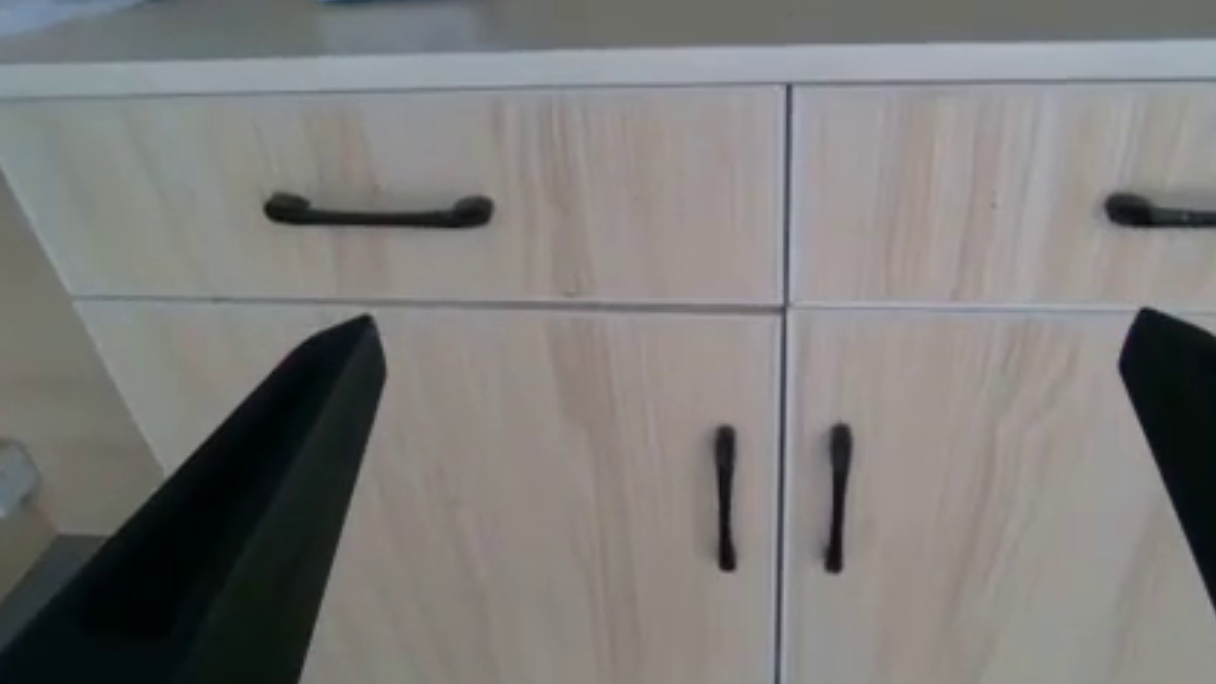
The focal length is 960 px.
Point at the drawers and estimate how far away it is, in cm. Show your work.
Position in the image: (381, 191)
Edge pixels: (19, 197), (776, 197)
Size in pixels = 776 - 19 = 757 px
Actual size ~ 39.7 cm
Depth = focal length * actual size / size in pixels = 960 * 39.7 / 757 = 50.3 cm
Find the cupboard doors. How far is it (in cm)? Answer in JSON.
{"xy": [986, 559], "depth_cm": 63.3}
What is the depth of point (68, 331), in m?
1.13
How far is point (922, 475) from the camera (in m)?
0.59
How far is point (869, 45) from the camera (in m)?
0.42
